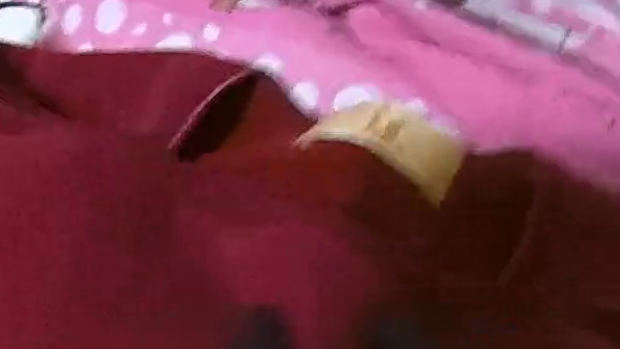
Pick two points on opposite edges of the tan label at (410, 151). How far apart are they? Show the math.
Real size: about 4.0 cm
Endpoints: (328, 116), (456, 171)
Size in pixels = sqrt((456 - 328)^2 + (171 - 116)^2) = 139 px
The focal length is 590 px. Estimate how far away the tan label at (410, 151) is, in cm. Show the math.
Distance = focal length * real size / size in pixels = 590 * 4.0 / 139 = 17.0 cm
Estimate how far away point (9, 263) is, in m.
0.117
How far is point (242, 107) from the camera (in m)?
0.176
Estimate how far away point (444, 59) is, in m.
0.192
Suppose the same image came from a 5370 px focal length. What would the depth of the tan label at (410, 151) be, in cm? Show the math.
Distance = focal length * real size / size in pixels = 5370 * 4.0 / 139 = 154.5 cm
